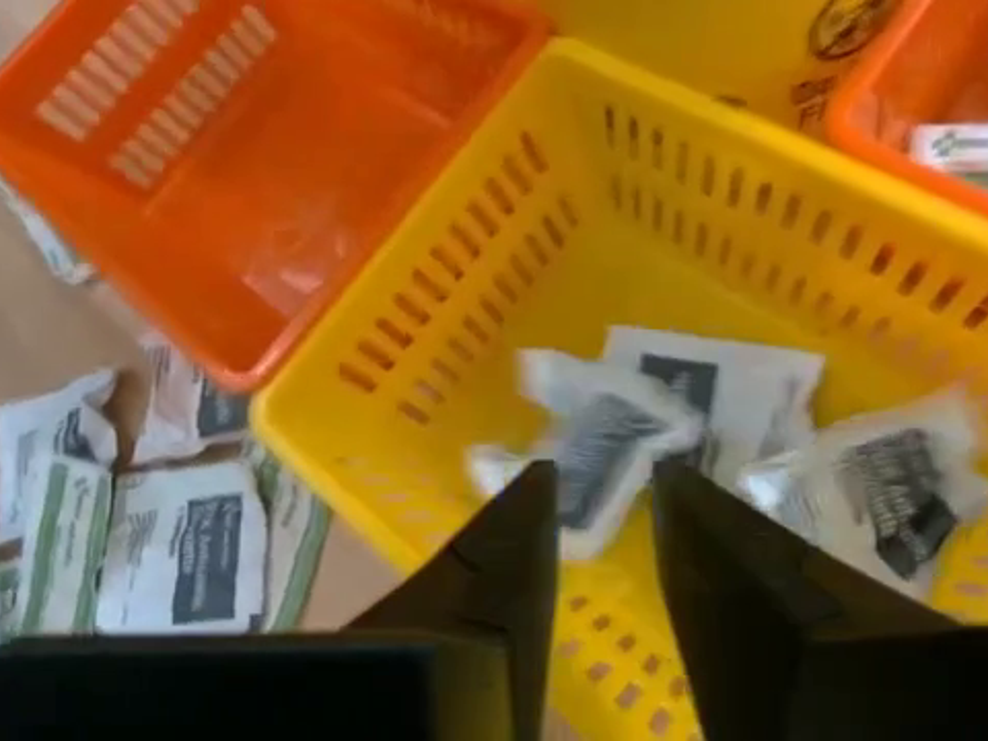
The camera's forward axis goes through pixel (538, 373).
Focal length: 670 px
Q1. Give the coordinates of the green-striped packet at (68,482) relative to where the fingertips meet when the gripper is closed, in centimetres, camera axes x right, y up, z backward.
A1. (-16.3, -1.7, -10.2)

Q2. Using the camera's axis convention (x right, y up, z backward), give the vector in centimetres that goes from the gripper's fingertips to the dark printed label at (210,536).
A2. (-11.0, -3.0, -8.7)

